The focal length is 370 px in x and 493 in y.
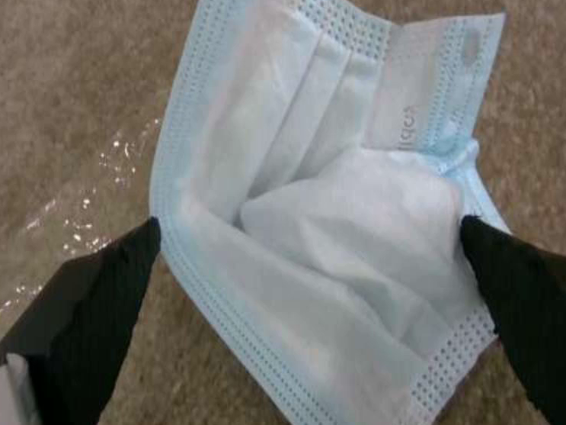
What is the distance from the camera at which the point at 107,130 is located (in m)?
0.18

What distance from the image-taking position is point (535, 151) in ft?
0.49

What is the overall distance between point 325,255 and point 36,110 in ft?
0.52

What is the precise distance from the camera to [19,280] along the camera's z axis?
0.15 meters

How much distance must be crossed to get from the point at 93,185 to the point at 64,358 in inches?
4.02

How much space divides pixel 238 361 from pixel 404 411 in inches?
2.14

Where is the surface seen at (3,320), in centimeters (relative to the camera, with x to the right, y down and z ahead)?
(-10.6, 3.1, 13.9)

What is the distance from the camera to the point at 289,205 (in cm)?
13.3

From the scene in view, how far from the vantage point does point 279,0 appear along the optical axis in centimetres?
13.6

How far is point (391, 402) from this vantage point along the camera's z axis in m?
0.11

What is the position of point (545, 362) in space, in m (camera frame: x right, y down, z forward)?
(0.061, 0.026, 0.086)

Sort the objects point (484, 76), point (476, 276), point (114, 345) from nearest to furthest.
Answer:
point (114, 345) → point (476, 276) → point (484, 76)

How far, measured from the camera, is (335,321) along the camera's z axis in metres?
0.12

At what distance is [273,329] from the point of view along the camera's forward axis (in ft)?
0.40

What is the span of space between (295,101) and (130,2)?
13.6cm

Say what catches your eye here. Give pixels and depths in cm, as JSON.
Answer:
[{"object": "light-blue face mask", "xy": [312, 241], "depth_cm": 12.8}]

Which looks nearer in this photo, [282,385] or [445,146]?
[282,385]

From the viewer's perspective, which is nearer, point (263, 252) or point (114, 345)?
point (114, 345)
